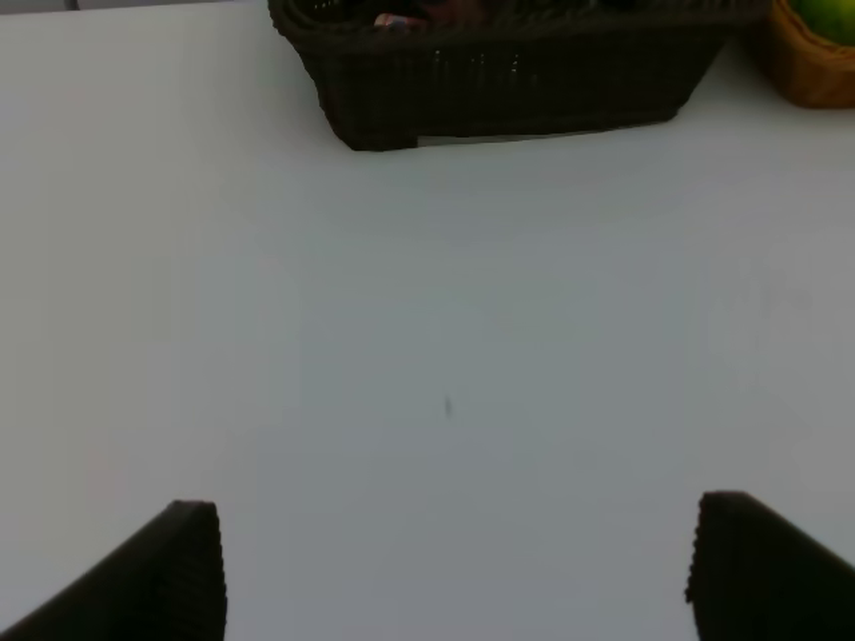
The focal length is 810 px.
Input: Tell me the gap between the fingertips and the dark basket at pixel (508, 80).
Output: About 41.6 cm from the dark basket at pixel (508, 80).
